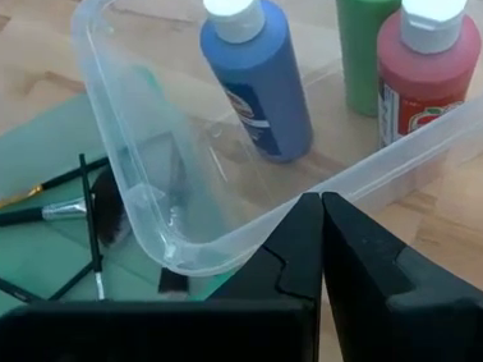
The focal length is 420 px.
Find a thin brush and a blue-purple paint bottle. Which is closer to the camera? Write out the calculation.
Thin brush: at (83, 172), depth ≈ 36.0 cm
Blue-purple paint bottle: at (245, 44), depth ≈ 22.3 cm
Compare the depths: 22.3 < 36.0
Closer to the camera: blue-purple paint bottle
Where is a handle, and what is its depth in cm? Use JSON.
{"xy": [13, 218], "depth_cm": 35.4}
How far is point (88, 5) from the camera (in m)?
0.240
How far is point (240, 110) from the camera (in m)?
0.269
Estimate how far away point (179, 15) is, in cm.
43.5
